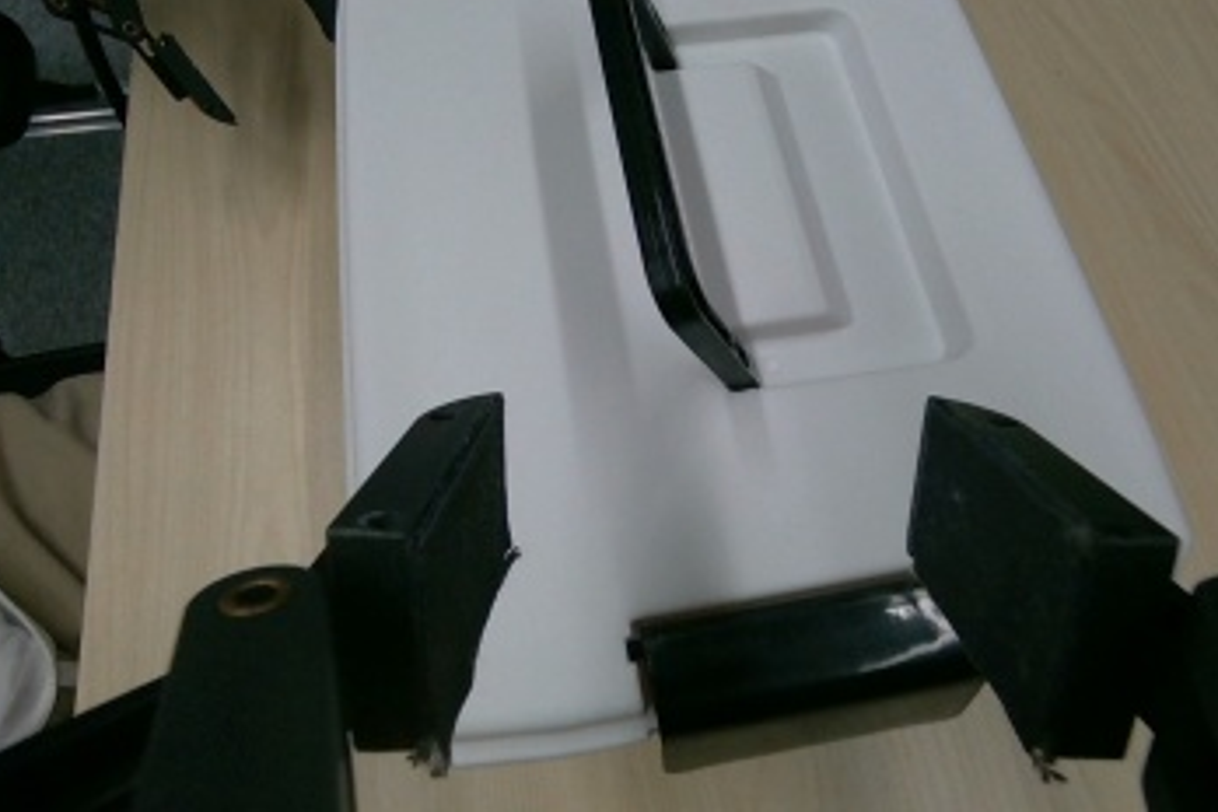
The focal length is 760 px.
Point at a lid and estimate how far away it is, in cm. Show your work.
Position in the image: (491, 288)
Edge pixels: (346, 403), (1042, 178)
Size in the image = sqrt((1042 - 346)^2 + (403 - 178)^2) = 731 px
Actual size ≈ 18.1 cm
Depth = focal length * actual size / size in the image = 760 * 18.1 / 731 = 18.8 cm
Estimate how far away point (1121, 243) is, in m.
0.36
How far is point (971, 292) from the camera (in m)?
0.18
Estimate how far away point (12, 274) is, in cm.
109.7
